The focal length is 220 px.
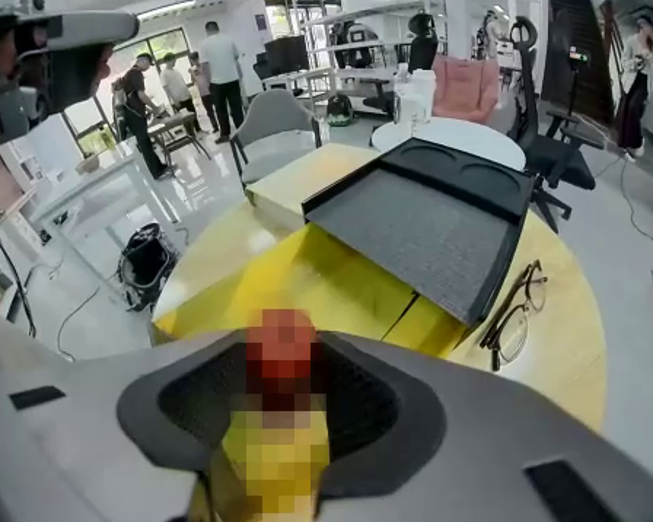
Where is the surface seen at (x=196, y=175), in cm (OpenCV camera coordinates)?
(-162.0, -105.2, 231.8)

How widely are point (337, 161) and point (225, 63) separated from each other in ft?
10.682

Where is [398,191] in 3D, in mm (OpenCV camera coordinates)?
(92, -84, 269)

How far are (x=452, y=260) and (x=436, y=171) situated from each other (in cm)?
13.5

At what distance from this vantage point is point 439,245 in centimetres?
21.3

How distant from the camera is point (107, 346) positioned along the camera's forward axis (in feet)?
3.294

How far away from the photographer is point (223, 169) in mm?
2306

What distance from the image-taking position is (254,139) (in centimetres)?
118.7

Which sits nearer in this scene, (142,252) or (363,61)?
(142,252)

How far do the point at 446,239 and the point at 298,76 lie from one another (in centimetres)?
292.2

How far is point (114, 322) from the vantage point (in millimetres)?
1105

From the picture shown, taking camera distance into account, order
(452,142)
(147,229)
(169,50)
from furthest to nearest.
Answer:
(169,50)
(147,229)
(452,142)

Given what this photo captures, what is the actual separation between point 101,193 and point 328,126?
271.7 centimetres

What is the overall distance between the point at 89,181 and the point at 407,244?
1.168m

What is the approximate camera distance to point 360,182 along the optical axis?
0.285 metres

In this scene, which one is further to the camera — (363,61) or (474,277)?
(363,61)

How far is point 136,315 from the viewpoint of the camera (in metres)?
1.146

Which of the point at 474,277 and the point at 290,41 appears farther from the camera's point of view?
the point at 290,41

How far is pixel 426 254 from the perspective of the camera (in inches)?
8.23

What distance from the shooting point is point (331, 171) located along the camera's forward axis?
0.361 metres

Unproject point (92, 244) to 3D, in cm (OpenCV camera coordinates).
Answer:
(-260.7, -8.5, 166.0)

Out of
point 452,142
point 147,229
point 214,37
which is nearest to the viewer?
point 452,142

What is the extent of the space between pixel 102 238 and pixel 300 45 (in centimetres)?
340.4
